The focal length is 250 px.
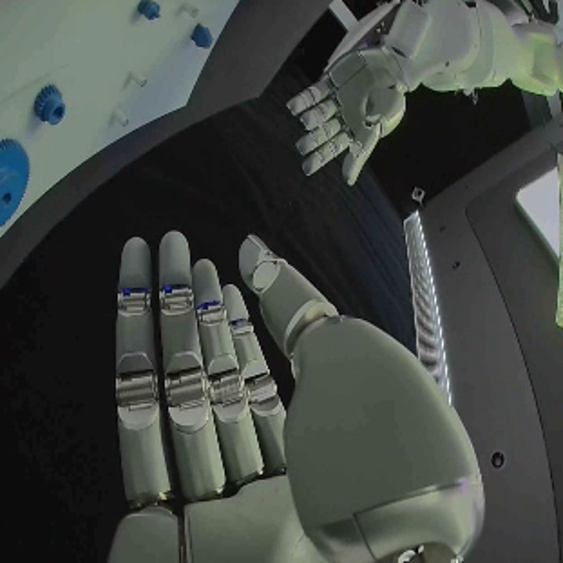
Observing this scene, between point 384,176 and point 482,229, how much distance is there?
1.200m

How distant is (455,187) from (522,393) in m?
2.040

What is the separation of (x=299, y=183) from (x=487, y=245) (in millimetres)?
1657

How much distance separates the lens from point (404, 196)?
8.725ft

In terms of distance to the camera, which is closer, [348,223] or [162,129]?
[162,129]

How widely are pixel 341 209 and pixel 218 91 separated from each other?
1219 millimetres

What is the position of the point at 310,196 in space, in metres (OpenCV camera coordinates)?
(0.152, -0.374, 1.314)

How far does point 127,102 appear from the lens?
0.226m

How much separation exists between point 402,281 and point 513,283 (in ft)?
3.066

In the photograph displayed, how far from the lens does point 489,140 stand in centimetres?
189.2

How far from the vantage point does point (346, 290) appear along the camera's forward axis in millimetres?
1260

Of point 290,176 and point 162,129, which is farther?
point 290,176

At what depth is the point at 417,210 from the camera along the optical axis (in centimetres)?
268.2

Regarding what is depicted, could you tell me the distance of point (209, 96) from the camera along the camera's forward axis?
0.422m

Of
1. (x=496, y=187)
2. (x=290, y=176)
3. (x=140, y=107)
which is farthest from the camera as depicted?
(x=496, y=187)

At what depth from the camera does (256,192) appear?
3.219 feet

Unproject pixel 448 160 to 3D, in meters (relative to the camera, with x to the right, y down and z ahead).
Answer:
(1.787, -1.156, 2.231)

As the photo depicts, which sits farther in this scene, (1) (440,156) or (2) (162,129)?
(1) (440,156)

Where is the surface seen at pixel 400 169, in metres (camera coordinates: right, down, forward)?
(1.316, -1.066, 2.499)

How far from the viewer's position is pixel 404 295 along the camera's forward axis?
191.9cm

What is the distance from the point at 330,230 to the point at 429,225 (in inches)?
67.46

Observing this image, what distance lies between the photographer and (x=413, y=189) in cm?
258.6

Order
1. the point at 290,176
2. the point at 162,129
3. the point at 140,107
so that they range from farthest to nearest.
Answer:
the point at 290,176 → the point at 162,129 → the point at 140,107
